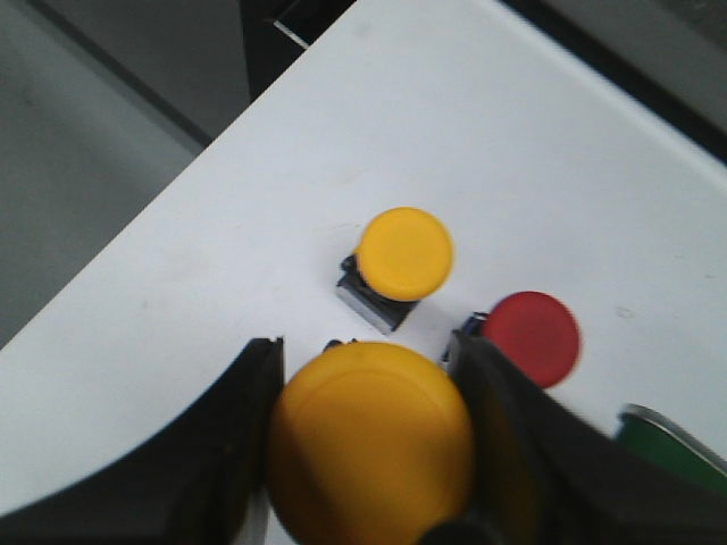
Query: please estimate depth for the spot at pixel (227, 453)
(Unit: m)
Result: That's 0.076 m.
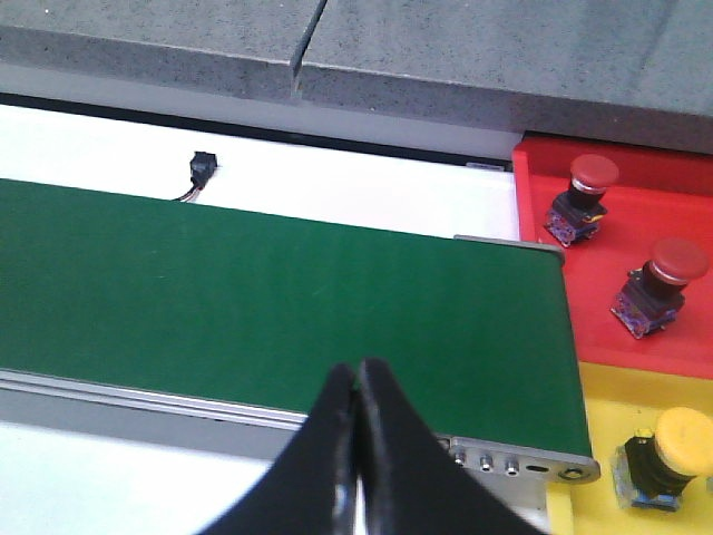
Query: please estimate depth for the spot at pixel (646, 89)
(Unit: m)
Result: That's 0.496 m.
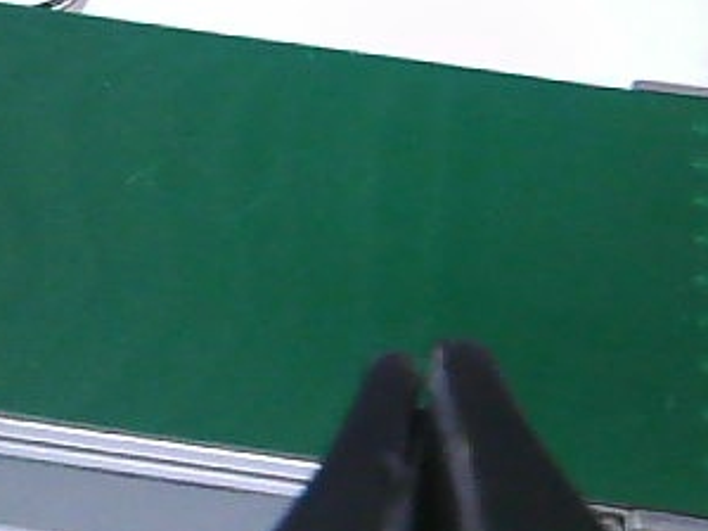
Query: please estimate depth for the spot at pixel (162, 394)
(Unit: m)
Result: That's 0.319 m.
